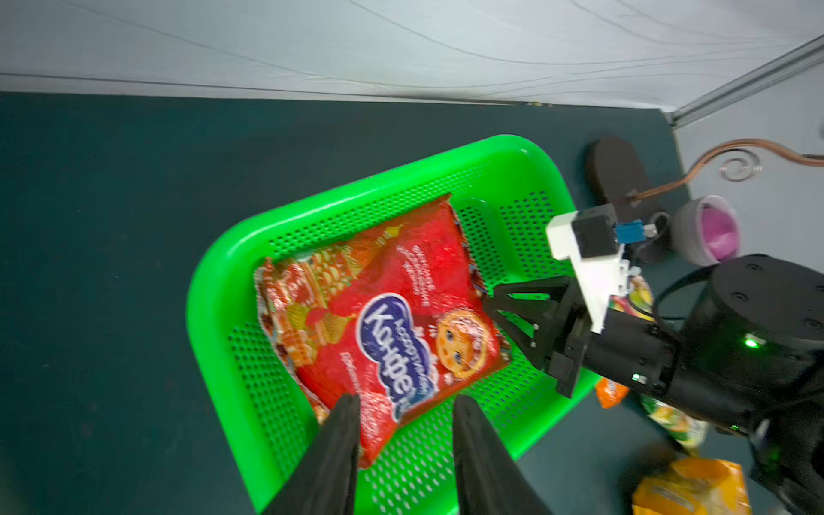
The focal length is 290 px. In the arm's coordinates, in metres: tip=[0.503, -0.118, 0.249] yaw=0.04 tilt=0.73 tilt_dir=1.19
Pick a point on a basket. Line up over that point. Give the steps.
Basket: at (502, 179)
Going straight down, the gripper lands at: (343, 350)
Gap right in the picture ≈ 0.184 m
Gap up in the picture ≈ 0.176 m
Picture right, in the arm's axes = (cos(yaw), sin(yaw)) = (cos(0.04), sin(0.04)) = (0.999, 0.040)
Picture up, in the arm's axes = (-sin(yaw), cos(yaw)) = (-0.040, 0.999)
Move = gap right × picture right + gap up × picture up = 0.184 × (0.999, 0.040) + 0.176 × (-0.040, 0.999) = (0.177, 0.183) m
New position = tip + move = (0.503, -0.118) + (0.177, 0.183) = (0.680, 0.065) m
Distance to move = √(0.177² + 0.183²) = 0.255 m
Lined up already (within 0.02 m)? 0.255 ≥ 0.02, so no
